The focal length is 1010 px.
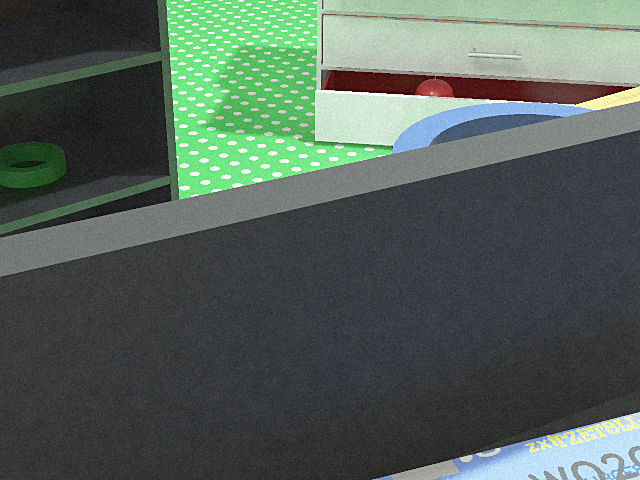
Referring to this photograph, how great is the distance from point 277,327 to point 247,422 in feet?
0.068

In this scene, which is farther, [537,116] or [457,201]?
[537,116]

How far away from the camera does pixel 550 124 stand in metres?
0.207

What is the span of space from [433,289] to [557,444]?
4.0 centimetres

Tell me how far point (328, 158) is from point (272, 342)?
180.3 cm

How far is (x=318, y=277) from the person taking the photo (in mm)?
183

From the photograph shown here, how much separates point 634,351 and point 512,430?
0.118 ft

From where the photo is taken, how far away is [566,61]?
6.529ft

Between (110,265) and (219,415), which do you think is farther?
(219,415)

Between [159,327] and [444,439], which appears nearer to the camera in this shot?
[159,327]

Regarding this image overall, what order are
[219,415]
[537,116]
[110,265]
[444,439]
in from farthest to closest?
1. [537,116]
2. [444,439]
3. [219,415]
4. [110,265]

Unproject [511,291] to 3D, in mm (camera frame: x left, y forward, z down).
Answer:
(-40, 209, 11)

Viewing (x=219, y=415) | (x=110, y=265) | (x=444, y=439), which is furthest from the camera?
(x=444, y=439)

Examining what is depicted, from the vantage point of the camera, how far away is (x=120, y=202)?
1626 mm

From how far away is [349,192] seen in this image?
0.588ft

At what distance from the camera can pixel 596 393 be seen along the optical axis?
239 mm

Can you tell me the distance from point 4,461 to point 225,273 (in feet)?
0.159

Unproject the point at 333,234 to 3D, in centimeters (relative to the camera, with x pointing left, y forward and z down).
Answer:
(-0.2, 18.0, -0.1)

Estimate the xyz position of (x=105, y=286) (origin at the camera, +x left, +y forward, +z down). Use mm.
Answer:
(35, 163, 8)

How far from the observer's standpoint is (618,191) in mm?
210

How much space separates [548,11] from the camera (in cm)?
194.7

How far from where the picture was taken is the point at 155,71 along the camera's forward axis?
1.388 m

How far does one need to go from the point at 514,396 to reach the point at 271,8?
2.728 m
